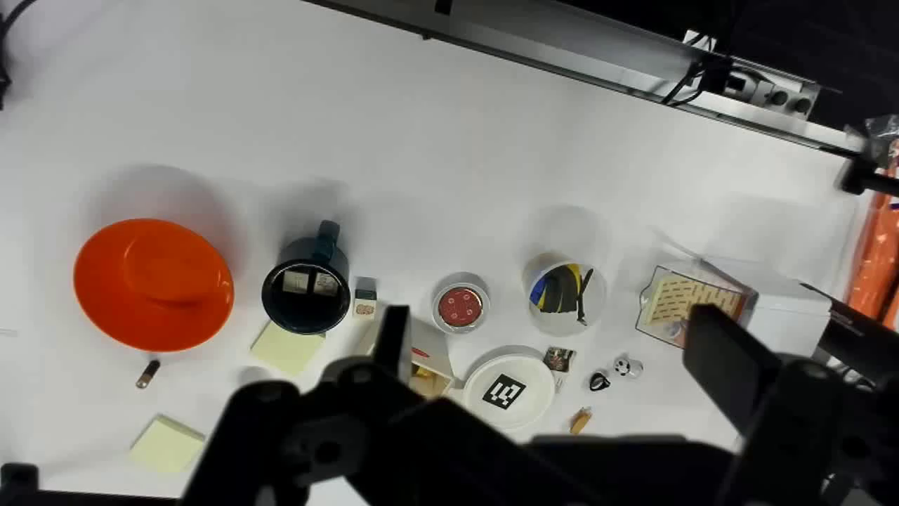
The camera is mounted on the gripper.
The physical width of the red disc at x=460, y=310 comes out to 6.3 centimeters.
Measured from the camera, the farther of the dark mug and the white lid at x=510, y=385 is the white lid.
